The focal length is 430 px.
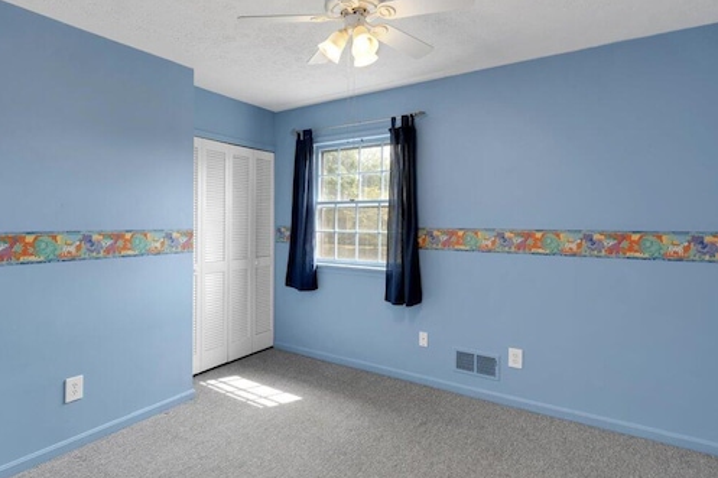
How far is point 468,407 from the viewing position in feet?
10.1

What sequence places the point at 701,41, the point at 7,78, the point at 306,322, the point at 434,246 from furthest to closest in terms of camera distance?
1. the point at 306,322
2. the point at 434,246
3. the point at 701,41
4. the point at 7,78

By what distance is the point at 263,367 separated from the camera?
378 centimetres

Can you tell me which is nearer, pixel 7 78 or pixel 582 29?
pixel 7 78

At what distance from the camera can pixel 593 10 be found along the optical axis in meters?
2.30

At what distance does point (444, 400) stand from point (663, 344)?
1405 millimetres

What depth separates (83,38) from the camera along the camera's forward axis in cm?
236

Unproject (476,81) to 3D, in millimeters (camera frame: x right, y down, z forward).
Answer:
(852, -1162, 3191)

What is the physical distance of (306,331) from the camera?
4.14m

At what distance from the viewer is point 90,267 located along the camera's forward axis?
8.04ft

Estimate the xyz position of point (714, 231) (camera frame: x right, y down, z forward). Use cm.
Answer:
(198, -4, 254)

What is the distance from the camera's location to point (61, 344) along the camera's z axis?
2.32 m

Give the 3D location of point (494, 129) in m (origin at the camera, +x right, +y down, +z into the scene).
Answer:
(0.97, -0.79, 3.14)

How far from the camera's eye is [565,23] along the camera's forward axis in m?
2.45

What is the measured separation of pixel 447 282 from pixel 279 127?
2.23 meters

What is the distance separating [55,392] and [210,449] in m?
0.91

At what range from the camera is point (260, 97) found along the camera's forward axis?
3732mm

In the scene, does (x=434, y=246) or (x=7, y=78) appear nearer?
(x=7, y=78)

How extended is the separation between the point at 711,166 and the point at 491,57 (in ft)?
4.63

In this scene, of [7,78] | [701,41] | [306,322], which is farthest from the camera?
[306,322]

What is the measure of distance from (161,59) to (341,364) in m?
2.85

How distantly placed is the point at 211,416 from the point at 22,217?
1.66m

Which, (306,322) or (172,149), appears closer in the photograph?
(172,149)
